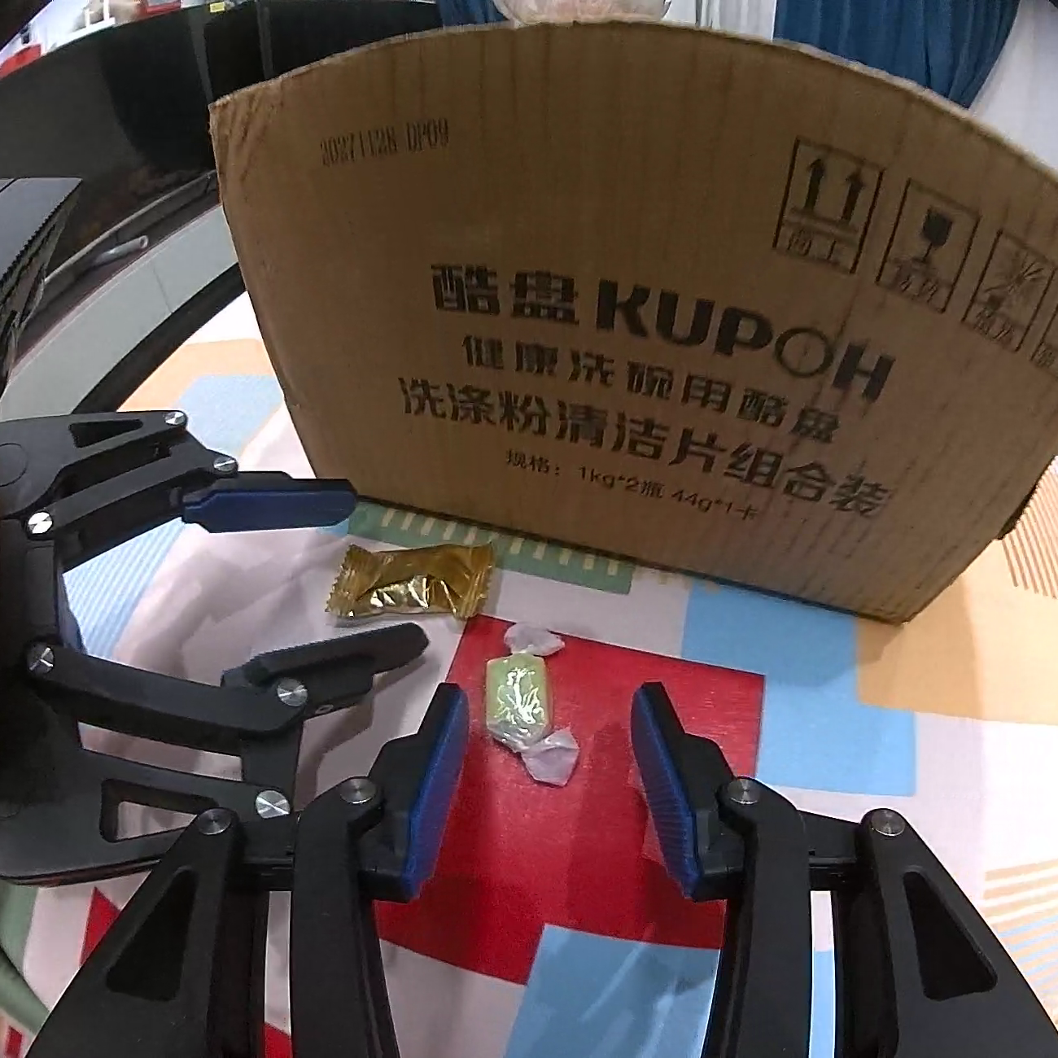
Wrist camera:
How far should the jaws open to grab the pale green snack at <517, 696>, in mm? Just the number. 17
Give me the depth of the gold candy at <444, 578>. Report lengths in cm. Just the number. 15.3
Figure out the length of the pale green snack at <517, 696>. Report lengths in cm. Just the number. 2.6
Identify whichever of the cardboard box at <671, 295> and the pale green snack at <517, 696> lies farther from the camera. pale green snack
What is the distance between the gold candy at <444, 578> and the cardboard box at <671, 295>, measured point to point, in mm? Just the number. 104
